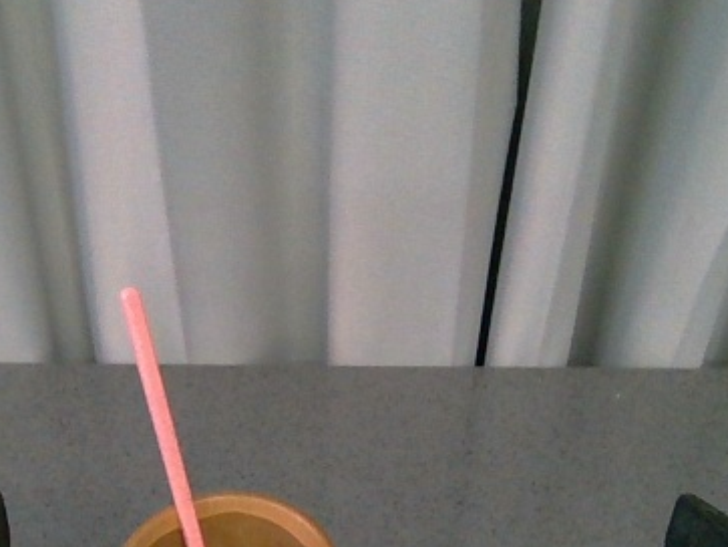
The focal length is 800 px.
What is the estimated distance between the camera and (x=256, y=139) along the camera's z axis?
582 mm

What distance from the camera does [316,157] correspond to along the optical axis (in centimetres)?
61.4

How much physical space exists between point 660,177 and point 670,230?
0.133 feet

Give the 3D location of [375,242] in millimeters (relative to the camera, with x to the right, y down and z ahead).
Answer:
(7, -23, 610)

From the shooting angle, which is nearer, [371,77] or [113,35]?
[113,35]

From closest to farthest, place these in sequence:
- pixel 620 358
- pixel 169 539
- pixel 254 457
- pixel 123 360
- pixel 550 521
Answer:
pixel 169 539 → pixel 550 521 → pixel 254 457 → pixel 123 360 → pixel 620 358

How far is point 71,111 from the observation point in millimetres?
561

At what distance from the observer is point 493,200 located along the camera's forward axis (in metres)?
0.62

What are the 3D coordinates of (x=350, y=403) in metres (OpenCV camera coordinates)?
(-0.011, 0.099, 0.605)

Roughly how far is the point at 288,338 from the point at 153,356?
0.38 meters

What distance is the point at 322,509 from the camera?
0.50 m

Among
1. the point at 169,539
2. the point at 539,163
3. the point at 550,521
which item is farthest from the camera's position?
the point at 539,163

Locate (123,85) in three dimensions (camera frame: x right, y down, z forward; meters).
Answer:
(-0.160, -0.125, 0.526)

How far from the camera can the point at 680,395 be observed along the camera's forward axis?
0.65 meters

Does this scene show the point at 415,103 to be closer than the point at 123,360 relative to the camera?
Yes

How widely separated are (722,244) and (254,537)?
471mm

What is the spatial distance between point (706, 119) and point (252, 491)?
410 millimetres

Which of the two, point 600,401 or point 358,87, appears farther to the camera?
point 600,401

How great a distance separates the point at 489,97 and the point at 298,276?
0.663 ft

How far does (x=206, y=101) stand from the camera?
54.8cm

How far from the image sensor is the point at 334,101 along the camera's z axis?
1.865 feet

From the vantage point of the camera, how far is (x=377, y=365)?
0.66 m

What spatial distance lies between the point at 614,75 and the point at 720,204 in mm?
132
